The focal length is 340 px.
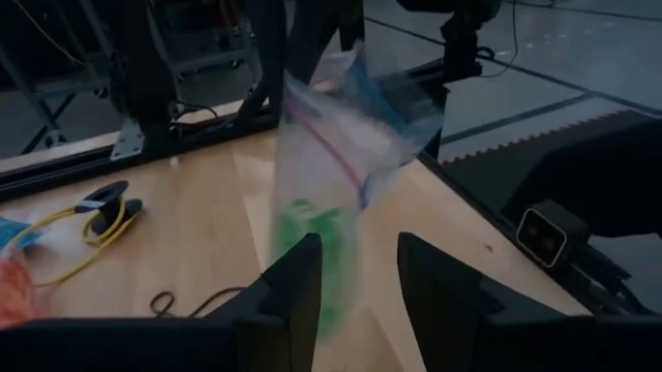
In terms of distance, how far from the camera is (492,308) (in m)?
0.06

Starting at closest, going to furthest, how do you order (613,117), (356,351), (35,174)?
1. (356,351)
2. (35,174)
3. (613,117)

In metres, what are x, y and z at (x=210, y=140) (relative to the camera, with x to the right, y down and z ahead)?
(-0.216, -0.086, 0.586)

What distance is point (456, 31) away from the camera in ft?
2.12

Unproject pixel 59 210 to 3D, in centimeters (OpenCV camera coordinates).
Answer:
(-40.3, 3.1, 48.7)

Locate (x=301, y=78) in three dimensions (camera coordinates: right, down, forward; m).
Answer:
(-0.015, -0.052, 0.156)

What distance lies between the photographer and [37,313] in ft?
1.07

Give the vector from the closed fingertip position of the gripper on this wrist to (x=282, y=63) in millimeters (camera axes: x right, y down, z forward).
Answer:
(-33, -77, 44)

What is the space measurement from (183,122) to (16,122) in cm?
310.4

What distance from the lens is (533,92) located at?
2.20m

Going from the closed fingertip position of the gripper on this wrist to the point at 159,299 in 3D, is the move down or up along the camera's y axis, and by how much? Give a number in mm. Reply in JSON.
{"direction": "down", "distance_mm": 92}

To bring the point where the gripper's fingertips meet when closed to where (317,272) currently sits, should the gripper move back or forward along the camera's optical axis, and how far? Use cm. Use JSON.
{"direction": "back", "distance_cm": 2.3}

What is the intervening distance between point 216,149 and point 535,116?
1.99 metres

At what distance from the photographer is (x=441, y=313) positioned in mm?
75

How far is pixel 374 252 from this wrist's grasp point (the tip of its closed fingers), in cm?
24.8

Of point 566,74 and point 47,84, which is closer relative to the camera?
point 566,74

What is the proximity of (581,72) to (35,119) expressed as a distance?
4158 mm

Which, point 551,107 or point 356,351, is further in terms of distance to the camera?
point 551,107

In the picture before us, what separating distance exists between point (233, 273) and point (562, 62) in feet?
9.89

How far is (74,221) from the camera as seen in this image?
0.46 metres

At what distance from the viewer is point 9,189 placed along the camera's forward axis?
0.52 metres

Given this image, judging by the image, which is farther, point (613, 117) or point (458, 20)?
point (613, 117)

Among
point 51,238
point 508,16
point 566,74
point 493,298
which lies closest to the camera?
point 493,298

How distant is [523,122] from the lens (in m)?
1.91

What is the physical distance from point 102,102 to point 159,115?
9.566 ft

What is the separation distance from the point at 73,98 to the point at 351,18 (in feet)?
12.44

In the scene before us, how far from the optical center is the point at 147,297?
0.34 meters
